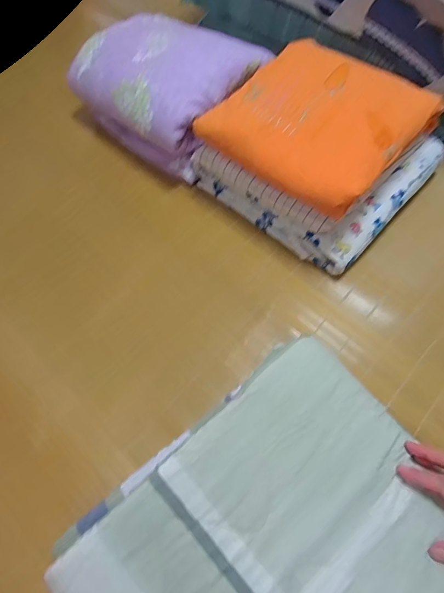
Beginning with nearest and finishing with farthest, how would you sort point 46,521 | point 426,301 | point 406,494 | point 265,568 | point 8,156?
point 265,568 < point 406,494 < point 46,521 < point 426,301 < point 8,156

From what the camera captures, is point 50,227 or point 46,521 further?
point 50,227

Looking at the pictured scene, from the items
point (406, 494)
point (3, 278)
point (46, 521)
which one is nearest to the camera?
point (406, 494)

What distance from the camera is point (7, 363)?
62.7 cm

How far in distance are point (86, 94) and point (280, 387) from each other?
72.7 cm

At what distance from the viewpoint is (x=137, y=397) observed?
565 millimetres

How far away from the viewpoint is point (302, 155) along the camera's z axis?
573 mm

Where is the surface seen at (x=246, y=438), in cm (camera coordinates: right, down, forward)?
(2.8, 16.0, 41.9)

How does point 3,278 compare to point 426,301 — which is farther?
point 3,278

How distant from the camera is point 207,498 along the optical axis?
0.392 metres

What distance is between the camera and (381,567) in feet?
1.233

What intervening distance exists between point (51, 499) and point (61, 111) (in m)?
0.859

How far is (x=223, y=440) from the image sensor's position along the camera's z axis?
1.360 ft

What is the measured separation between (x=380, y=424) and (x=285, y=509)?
15.7 centimetres

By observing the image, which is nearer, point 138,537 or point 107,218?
point 138,537

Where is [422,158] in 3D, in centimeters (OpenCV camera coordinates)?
(37.2, -25.6, 69.2)

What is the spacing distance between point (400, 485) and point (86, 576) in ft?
1.136

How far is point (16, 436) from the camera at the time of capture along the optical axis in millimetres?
564

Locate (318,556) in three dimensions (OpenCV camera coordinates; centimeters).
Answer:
(9.8, 26.6, 38.1)

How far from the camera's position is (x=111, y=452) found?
541mm

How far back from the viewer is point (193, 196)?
2.489 feet

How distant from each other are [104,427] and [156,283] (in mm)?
248

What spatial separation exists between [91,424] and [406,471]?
427mm
